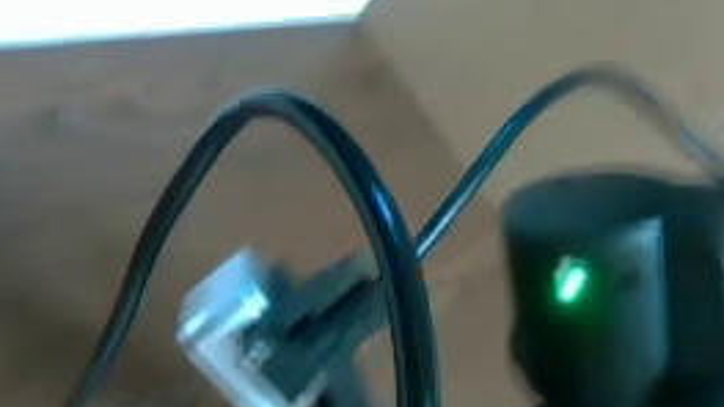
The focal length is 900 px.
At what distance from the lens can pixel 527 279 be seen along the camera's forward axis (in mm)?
253

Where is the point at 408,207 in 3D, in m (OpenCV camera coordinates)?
(0.049, 0.003, 0.897)

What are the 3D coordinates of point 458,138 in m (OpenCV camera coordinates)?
(0.111, -0.074, 1.011)

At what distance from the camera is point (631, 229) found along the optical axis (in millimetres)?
243

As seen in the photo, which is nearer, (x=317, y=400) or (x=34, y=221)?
(x=317, y=400)

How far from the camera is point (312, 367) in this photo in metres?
0.247

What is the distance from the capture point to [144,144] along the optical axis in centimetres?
73.6

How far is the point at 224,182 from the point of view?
766mm

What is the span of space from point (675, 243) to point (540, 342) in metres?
0.048

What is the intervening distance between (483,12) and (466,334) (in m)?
0.355

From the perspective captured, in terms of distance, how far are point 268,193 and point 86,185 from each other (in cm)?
16.5

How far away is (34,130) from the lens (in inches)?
26.71

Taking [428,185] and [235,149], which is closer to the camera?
[235,149]

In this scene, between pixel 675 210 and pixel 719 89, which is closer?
pixel 675 210

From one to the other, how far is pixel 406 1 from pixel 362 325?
2.600 ft

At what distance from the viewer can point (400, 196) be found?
35.45 inches

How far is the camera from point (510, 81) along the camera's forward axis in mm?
957

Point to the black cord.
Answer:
[339,149]
